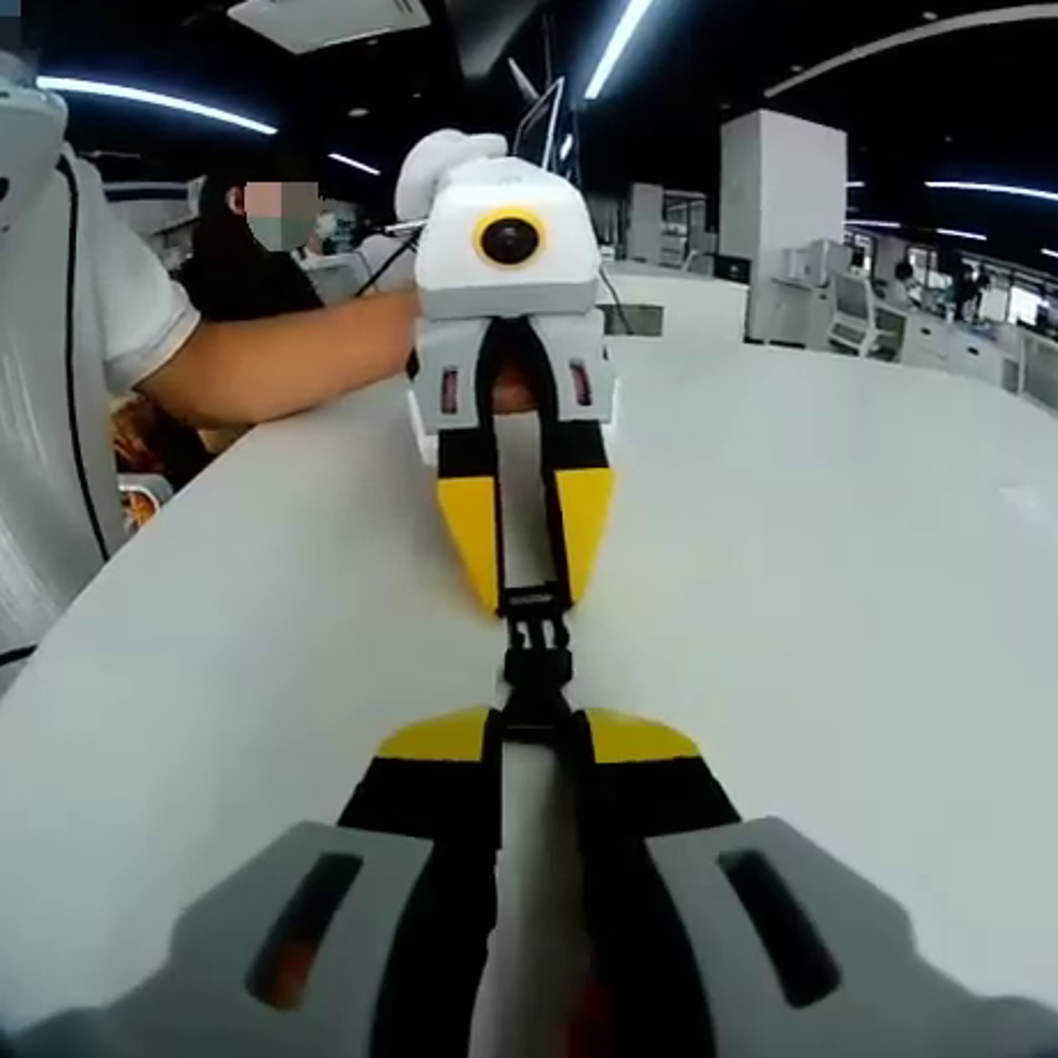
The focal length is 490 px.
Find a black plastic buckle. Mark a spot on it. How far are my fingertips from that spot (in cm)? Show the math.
Where the fingertips would meet: at (584, 695), depth ≈ 12.8 cm
Black plastic buckle: at (535, 664), depth ≈ 15.0 cm
Ahead = object depth − fingertip depth = 15.0 − 12.8 = 2.2 cm
Right of the fingertips ≈ -1.4 cm
Down from the fingertips ≈ -0.1 cm
Total distance = √(ahead² + right² + down²) = √(2.2² + (-1.4)² + (-0.1)²) = 2.6 cm
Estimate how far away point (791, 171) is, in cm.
322.0
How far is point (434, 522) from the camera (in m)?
0.231
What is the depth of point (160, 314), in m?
0.273
